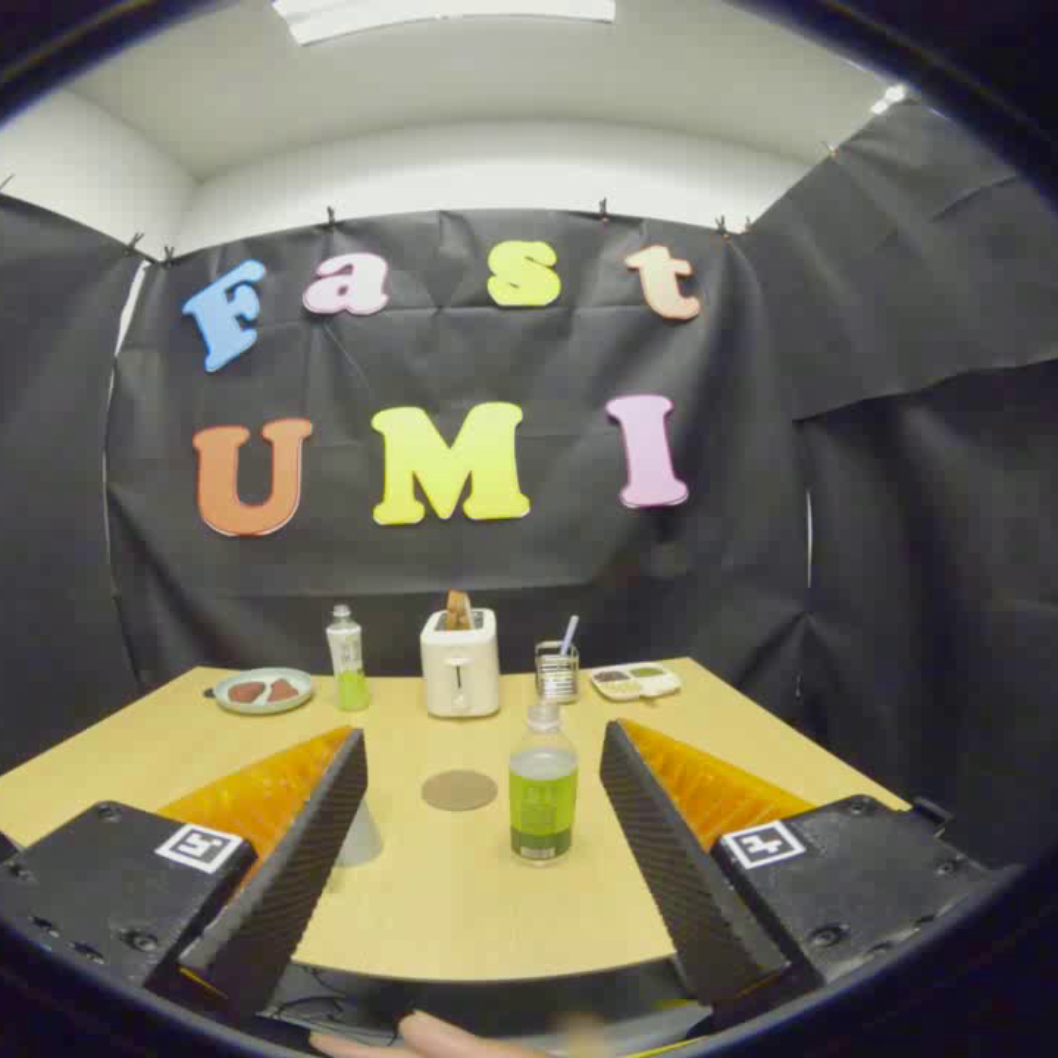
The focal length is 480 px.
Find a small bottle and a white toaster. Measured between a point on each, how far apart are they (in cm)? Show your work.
Small bottle: at (346, 660), depth ~ 75.9 cm
White toaster: at (460, 664), depth ~ 72.4 cm
Difference across the image ~ 19.9 cm
Depth difference = 75.9 - 72.4 = 3.5 cm
Straight-line distance = sqrt(difference across the image**2 + depth difference**2) = sqrt(19.9**2 + 3.5**2) = 20.2 cm
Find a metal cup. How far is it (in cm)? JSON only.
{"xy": [557, 669], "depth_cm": 78.9}
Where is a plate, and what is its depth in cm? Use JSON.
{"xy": [263, 691], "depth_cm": 77.6}
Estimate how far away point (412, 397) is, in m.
1.04
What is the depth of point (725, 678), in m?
1.02
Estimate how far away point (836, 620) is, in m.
0.91
